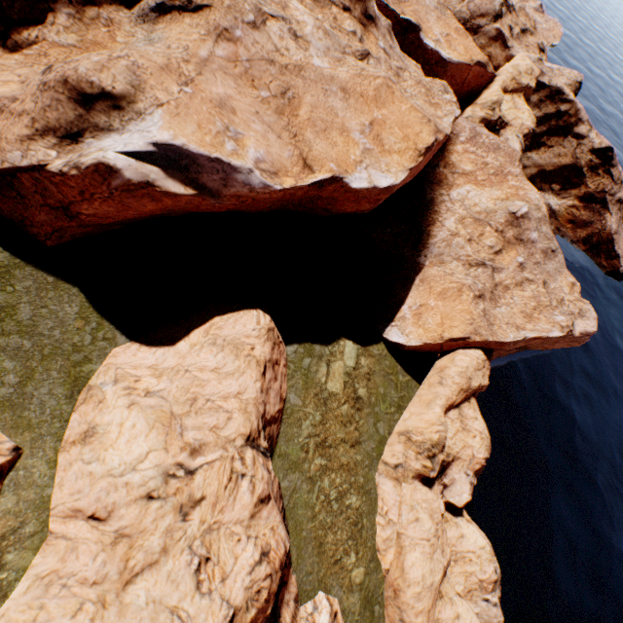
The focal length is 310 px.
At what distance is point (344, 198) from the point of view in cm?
2025

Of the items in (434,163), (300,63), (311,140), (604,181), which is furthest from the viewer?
(604,181)

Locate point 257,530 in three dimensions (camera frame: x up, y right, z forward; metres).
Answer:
(-9.26, -2.29, 13.20)

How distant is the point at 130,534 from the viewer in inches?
430

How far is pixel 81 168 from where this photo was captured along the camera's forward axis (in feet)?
38.4

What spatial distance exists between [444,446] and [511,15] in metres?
75.7

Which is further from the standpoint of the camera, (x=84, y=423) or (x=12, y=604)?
(x=84, y=423)

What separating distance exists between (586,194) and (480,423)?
5014cm

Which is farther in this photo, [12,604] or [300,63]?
[300,63]

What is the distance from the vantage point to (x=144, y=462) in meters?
11.9

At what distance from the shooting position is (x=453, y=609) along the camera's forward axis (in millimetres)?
19547

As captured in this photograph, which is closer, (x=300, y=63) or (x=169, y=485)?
(x=169, y=485)

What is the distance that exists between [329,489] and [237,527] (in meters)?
8.17

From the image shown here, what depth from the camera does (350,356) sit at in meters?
23.8

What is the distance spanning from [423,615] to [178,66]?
31654 millimetres

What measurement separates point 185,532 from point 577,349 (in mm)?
49842

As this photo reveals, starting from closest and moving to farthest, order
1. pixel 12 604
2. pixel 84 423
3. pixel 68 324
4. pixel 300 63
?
pixel 12 604, pixel 84 423, pixel 68 324, pixel 300 63

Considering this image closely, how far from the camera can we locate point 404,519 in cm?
2031

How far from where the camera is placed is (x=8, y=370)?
1239cm

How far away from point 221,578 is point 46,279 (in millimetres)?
14341

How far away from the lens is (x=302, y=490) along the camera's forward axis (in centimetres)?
1794

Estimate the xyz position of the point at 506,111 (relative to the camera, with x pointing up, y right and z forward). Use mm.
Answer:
(28035, 27353, 43656)

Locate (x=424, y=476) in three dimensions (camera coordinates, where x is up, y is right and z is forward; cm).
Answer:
(-1150, 790, 2170)
